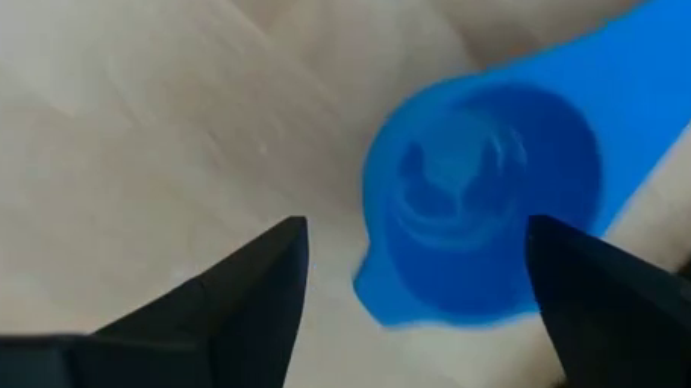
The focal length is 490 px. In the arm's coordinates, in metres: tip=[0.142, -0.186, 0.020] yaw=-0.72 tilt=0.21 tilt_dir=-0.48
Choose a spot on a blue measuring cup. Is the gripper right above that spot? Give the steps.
Blue measuring cup: at (488, 193)
Spot straight below the gripper: (390, 195)
Gap right in the picture ~ 0.029 m
Gap up in the picture ~ -0.003 m
Picture right, in the arm's axes = (cos(yaw), sin(yaw)) = (cos(-0.72), sin(-0.72)) = (0.752, -0.659)
Picture up, in the arm's axes = (-sin(yaw), cos(yaw)) = (0.659, 0.752)
Move = gap right * picture right + gap up * picture up = 0.029 * (0.752, -0.659) + (-0.003) * (0.659, 0.752) = (0.020, -0.021) m
New position = tip + move = (0.142, -0.186) + (0.020, -0.021) = (0.162, -0.207) m
Distance to move = sqrt(0.020**2 + (-0.021)**2) = 0.029 m
Lined up (within 0.02 m)? 0.029 >= 0.02, so no
